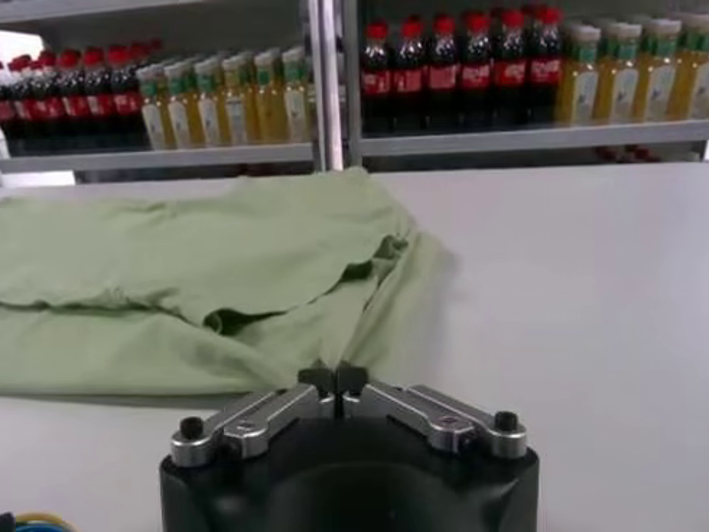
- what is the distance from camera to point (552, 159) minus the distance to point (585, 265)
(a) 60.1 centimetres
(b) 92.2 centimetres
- (b)
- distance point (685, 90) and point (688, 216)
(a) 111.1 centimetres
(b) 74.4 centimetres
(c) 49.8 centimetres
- (b)
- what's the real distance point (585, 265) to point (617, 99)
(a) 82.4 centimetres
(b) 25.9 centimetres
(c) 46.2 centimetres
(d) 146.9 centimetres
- (a)
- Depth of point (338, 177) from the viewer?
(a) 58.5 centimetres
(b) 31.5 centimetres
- (a)
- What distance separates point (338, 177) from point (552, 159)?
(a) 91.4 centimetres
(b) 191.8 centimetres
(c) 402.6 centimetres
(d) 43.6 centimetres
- (a)
